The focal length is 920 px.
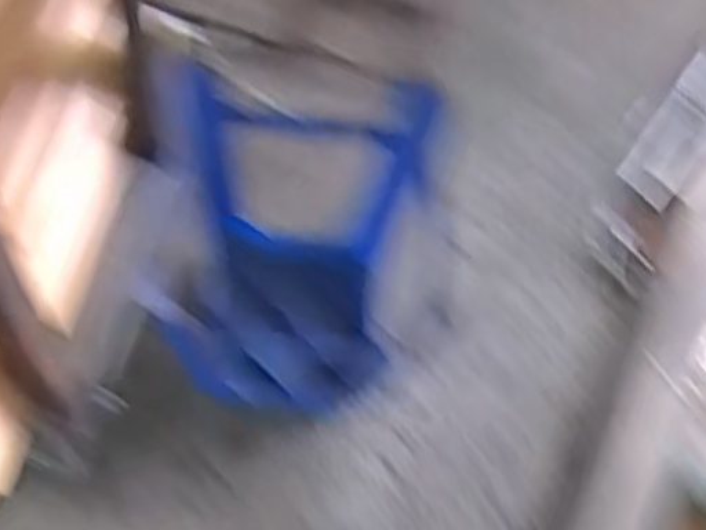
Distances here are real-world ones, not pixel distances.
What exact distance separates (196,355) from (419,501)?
387 mm

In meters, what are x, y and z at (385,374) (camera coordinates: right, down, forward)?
(0.046, 0.157, 1.323)

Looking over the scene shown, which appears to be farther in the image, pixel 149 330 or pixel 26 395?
pixel 149 330

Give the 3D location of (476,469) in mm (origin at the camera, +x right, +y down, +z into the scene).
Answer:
(178, 295, 1337)

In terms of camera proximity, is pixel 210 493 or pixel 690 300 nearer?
pixel 210 493

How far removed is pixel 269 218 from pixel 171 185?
330 millimetres

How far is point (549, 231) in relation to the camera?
165.3 cm

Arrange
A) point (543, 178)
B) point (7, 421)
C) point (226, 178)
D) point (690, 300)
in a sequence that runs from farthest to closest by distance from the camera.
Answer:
point (543, 178)
point (690, 300)
point (226, 178)
point (7, 421)

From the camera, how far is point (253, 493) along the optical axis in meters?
1.34

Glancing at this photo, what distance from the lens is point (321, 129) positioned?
1.30 metres

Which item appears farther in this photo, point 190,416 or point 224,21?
point 224,21

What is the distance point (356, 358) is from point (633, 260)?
1.879 feet

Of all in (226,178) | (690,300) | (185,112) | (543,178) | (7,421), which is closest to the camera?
(7,421)

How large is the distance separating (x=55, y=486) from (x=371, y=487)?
17.57 inches

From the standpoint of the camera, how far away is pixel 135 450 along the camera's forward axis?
129.5cm

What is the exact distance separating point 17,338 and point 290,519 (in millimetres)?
679

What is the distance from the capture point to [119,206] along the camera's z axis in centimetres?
107.2

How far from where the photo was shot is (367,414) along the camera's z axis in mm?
1351

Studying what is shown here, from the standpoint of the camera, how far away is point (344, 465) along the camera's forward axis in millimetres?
1345

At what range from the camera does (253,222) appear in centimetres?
137.6

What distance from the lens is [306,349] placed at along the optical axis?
1.30 metres

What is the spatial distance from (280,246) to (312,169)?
127 mm

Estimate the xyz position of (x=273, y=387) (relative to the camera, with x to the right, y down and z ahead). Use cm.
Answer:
(-11.4, 17.5, 131.7)
